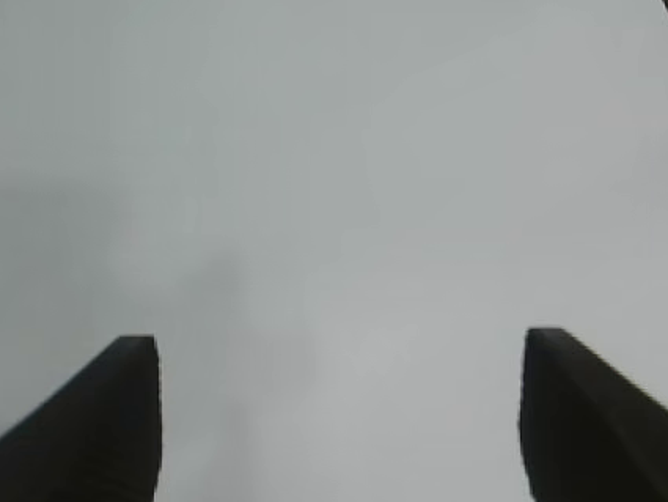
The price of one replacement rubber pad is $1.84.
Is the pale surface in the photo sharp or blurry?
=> It looks blurry, with hardly any fine detail.
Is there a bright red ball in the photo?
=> No, there is no bright red ball in view.
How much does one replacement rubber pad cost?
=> One replacement rubber pad costs $1.84.
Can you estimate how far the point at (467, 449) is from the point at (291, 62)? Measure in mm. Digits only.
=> 266
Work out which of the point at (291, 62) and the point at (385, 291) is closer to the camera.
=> point at (385, 291)
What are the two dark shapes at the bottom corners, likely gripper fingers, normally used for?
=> Gripping and holding objects
